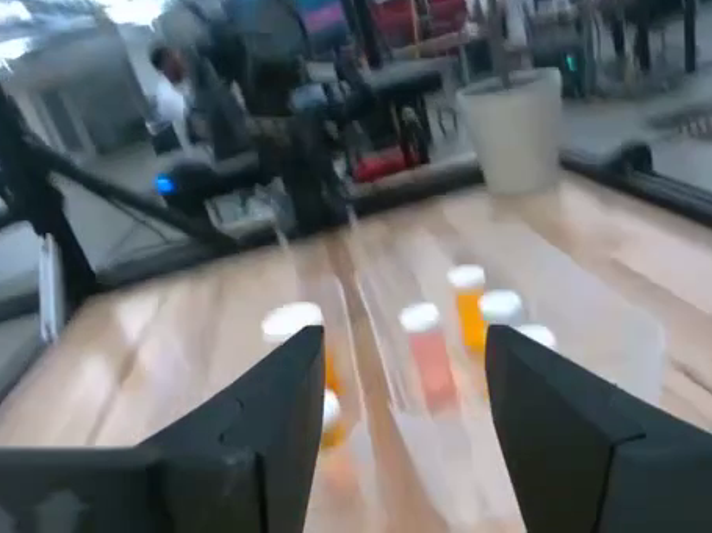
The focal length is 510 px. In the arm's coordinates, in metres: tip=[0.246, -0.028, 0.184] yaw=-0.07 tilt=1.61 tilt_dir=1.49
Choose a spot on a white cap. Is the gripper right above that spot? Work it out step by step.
White cap: pixel (280, 321)
Spot straight below the gripper: below the picture
Gap right in the picture: about -0.092 m
Gap up in the picture: about 0.260 m
Picture right, in the arm's axes = (cos(yaw), sin(yaw)) = (cos(-0.07), sin(-0.07)) = (0.998, -0.070)
Picture up, in the arm's axes = (-sin(yaw), cos(yaw)) = (0.070, 0.998)
Move = gap right * picture right + gap up * picture up = -0.092 * (0.998, -0.070) + 0.260 * (0.070, 0.998) = (-0.074, 0.266) m
Target = tip + move = (0.246, -0.028) + (-0.074, 0.266) = (0.172, 0.238) m
Length of the move = sqrt((-0.074)^2 + 0.266^2) = 0.276 m
Lined up (within 0.02 m)? 0.276 >= 0.02, so no
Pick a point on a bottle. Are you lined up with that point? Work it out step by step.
Bottle: pixel (465, 275)
Spot straight below the gripper: below the picture
Gap right in the picture: about 0.054 m
Gap up in the picture: about 0.268 m
Picture right, in the arm's axes = (cos(yaw), sin(yaw)) = (cos(-0.07), sin(-0.07)) = (0.998, -0.070)
Picture up, in the arm's axes = (-sin(yaw), cos(yaw)) = (0.070, 0.998)
Move = gap right * picture right + gap up * picture up = 0.054 * (0.998, -0.070) + 0.268 * (0.070, 0.998) = (0.073, 0.264) m
Target = tip + move = (0.246, -0.028) + (0.073, 0.264) = (0.319, 0.236) m
Length of the move = sqrt(0.073^2 + 0.264^2) = 0.274 m
Lined up (within 0.02 m)? 0.274 >= 0.02, so no
